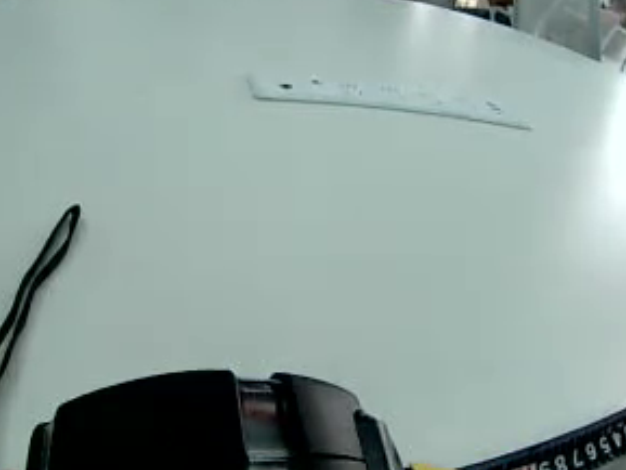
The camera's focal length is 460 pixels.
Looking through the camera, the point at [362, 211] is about 0.268 m away.
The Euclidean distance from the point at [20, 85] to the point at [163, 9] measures 0.276 m.
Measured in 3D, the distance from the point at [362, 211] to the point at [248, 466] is 0.212 m.
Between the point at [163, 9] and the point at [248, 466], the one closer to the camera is the point at [248, 466].
